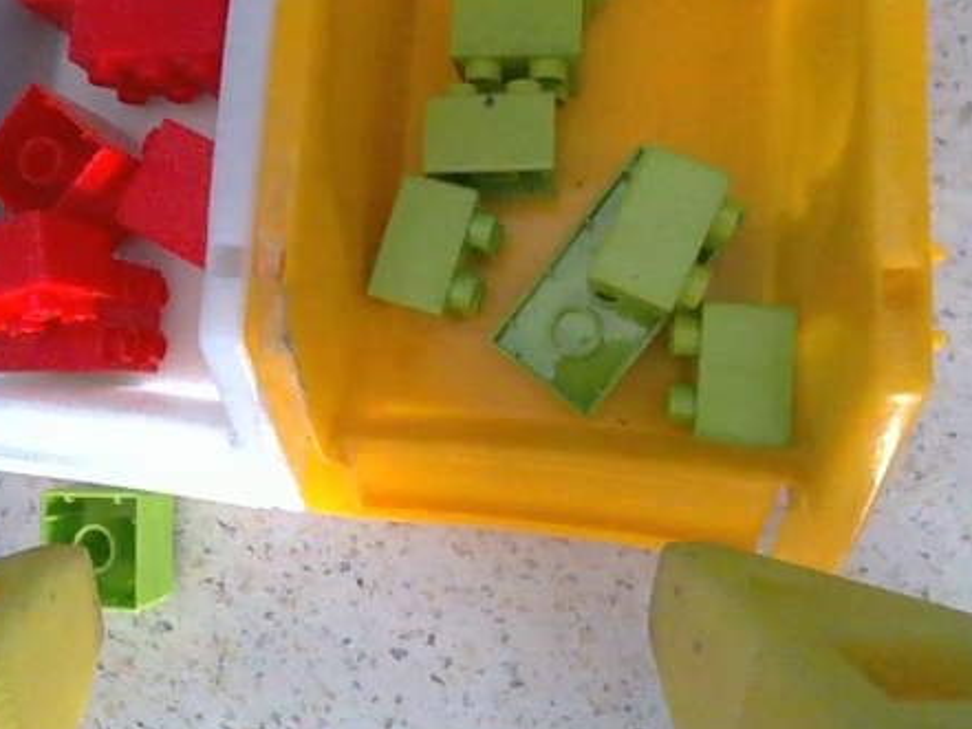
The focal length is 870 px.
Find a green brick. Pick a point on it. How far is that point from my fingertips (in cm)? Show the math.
Where the fingertips would meet: pixel (373, 589), depth: about 9.3 cm
Green brick: pixel (737, 404), depth: about 18.6 cm
Forward = object depth - fingertip depth = 18.6 - 9.3 = 9.3 cm
Right of the fingertips: about 8.0 cm
Down from the fingertips: about -0.5 cm
Distance = sqrt(forward^2 + right^2 + down^2) = sqrt(9.3^2 + 8.0^2 + (-0.5)^2) = 12.3 cm
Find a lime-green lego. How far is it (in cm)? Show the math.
Location: (124, 529)
Opposite edges: (108, 490), (108, 606)
Span in pixels = 606 - 490 = 116 px
Real span: about 3.2 cm
Depth = focal length * real span / span in pixels = 870 * 3.2 / 116 = 24.0 cm
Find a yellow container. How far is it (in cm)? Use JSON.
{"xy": [757, 45], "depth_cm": 22.5}
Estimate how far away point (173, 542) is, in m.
0.26
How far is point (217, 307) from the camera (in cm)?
17.5
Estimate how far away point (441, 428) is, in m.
0.21
